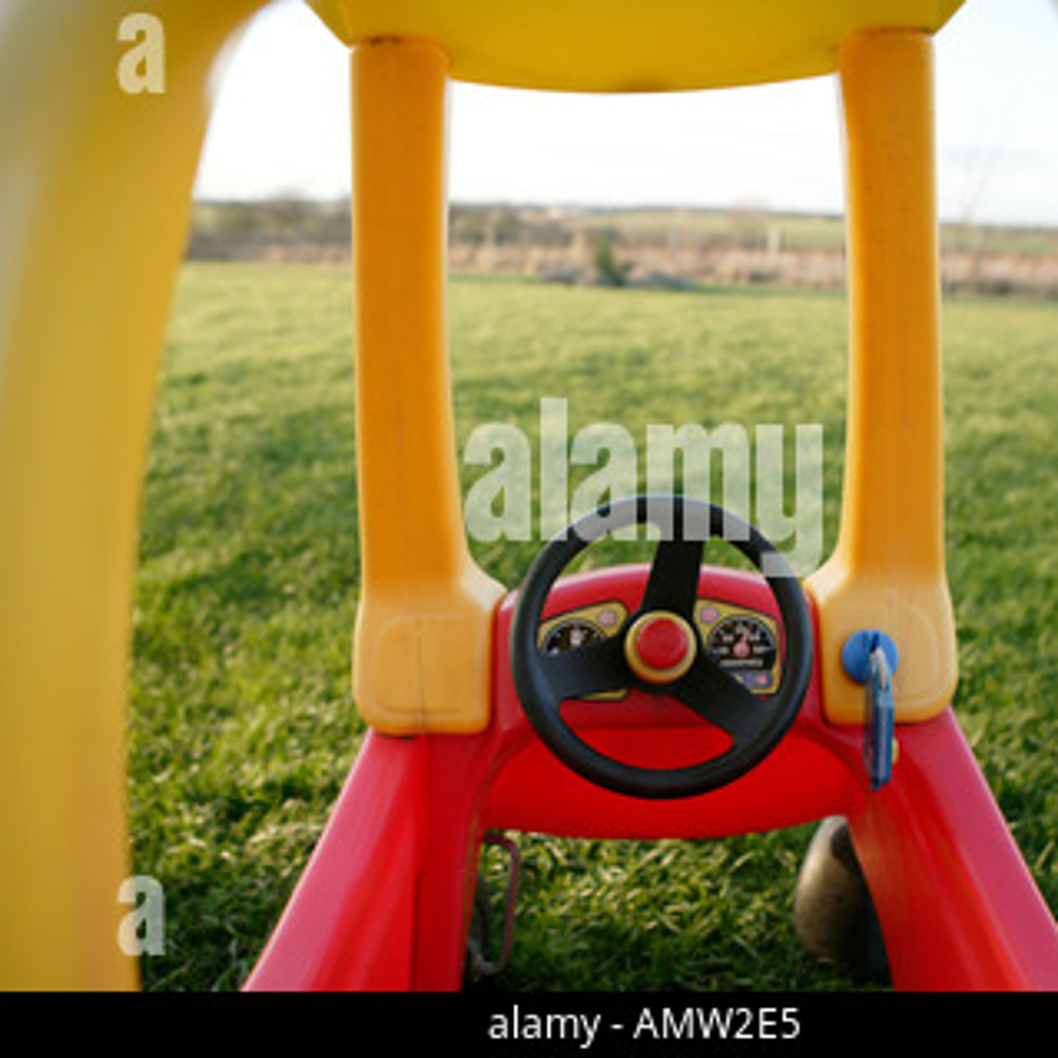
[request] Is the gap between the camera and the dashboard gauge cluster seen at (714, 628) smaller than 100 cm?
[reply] Yes.
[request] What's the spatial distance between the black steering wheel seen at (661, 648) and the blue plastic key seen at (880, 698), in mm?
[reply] Around 117 mm, point to point.
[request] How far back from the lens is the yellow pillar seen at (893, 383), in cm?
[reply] The depth is 84.5 cm.
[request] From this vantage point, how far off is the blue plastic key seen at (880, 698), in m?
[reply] That's 0.789 m.
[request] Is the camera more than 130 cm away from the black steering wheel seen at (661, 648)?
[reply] No.
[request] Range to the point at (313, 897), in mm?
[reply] Roughly 743 mm.
